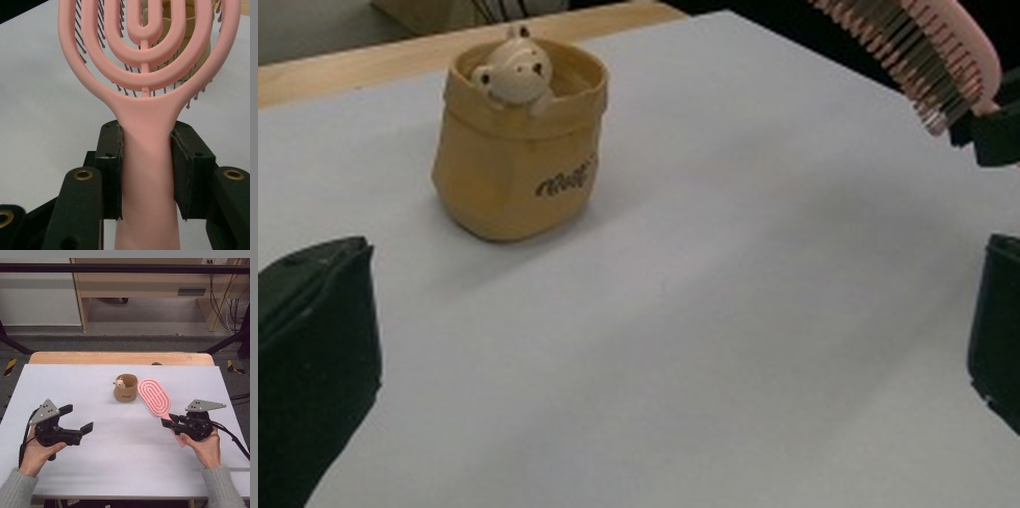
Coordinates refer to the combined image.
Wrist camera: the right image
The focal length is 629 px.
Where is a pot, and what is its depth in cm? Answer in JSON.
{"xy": [521, 159], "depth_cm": 28.5}
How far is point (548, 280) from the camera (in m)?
0.300
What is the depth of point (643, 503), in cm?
21.9
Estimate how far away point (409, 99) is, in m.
0.413
